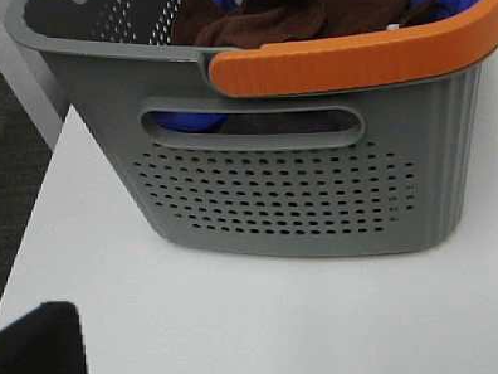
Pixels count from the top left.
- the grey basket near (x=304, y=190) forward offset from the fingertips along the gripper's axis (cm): 24.0
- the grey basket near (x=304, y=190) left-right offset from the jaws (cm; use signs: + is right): -0.9
